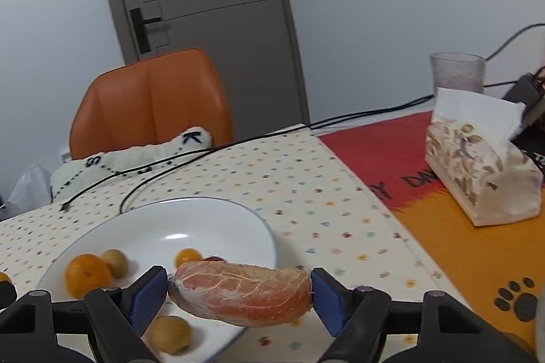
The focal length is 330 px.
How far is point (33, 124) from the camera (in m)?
1.485
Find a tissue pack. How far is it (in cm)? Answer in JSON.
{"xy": [482, 167], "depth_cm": 22.6}
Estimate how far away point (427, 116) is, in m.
0.480
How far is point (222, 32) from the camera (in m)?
1.499
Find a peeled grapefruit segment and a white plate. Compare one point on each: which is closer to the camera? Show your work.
Peeled grapefruit segment: pixel (241, 293), depth ~ 11.9 cm
White plate: pixel (230, 220), depth ~ 28.3 cm
Comparison: 11.9 < 28.3
Answer: peeled grapefruit segment
